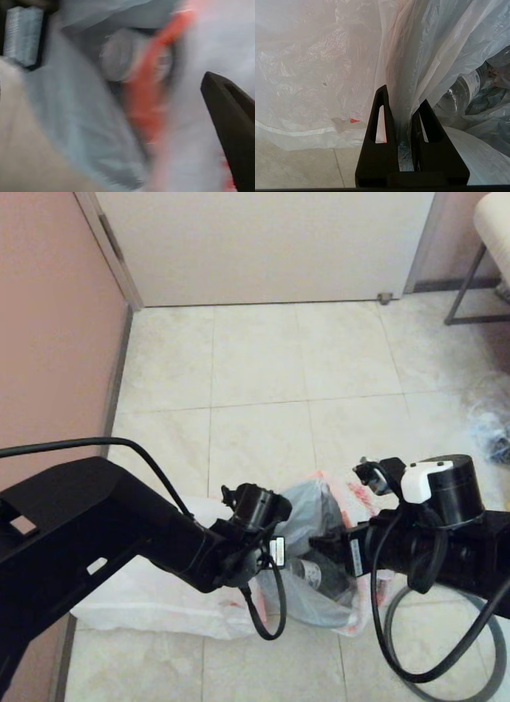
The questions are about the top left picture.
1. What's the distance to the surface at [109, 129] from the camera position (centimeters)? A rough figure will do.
27 centimeters
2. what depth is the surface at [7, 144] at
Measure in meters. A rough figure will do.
0.62 meters
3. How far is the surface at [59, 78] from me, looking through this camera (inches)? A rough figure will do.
10 inches
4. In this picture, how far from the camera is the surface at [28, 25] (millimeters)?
210 millimeters
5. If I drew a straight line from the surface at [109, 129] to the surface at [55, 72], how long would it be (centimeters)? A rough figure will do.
7 centimeters
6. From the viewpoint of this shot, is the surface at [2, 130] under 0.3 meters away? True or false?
False
